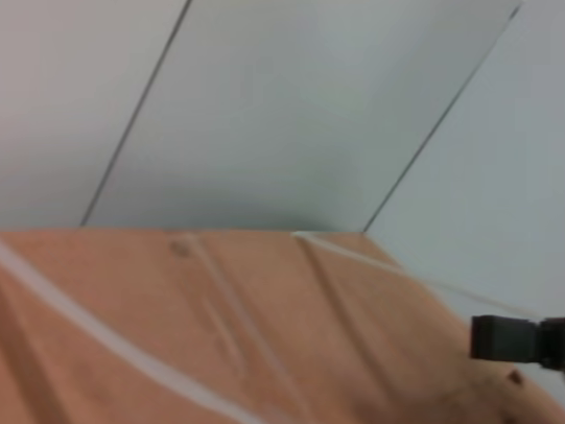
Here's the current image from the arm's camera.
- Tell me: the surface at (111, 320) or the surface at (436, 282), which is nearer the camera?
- the surface at (111, 320)
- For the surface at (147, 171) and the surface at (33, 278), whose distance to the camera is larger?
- the surface at (147, 171)
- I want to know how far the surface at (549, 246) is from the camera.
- 73.6 centimetres
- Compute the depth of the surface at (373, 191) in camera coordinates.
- 86.2 centimetres
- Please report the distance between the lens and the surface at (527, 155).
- 75.6 centimetres
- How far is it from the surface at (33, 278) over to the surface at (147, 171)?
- 43.6 centimetres
